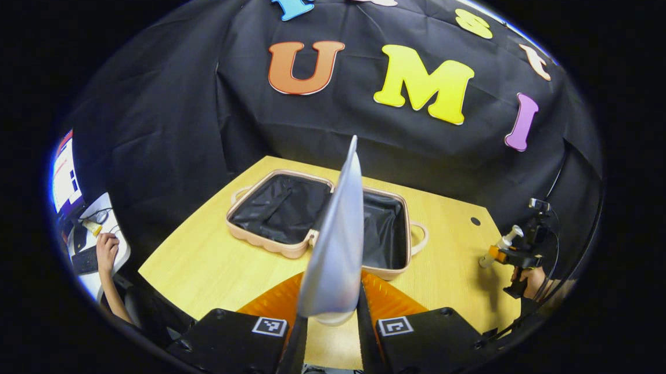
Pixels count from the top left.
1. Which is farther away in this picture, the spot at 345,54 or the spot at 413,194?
The spot at 413,194.
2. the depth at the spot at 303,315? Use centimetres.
Approximately 7.6 centimetres.
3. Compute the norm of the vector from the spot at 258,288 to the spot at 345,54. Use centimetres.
Approximately 81.7 centimetres.
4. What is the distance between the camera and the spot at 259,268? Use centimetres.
Approximately 34.0 centimetres.
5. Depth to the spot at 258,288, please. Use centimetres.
Approximately 29.6 centimetres.
